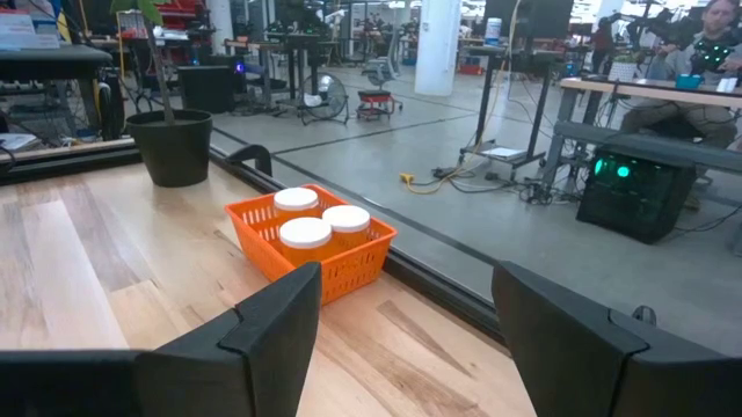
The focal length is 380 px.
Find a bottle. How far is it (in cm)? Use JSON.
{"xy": [305, 232], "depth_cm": 33.0}
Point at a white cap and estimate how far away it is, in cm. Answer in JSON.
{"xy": [349, 219], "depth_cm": 35.6}
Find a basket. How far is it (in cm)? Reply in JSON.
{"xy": [351, 270], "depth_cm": 34.2}
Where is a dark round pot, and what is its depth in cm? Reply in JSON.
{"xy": [174, 145], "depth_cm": 54.2}
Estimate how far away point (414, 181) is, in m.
2.956
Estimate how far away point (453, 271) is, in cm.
186.4
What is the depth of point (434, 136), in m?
4.091
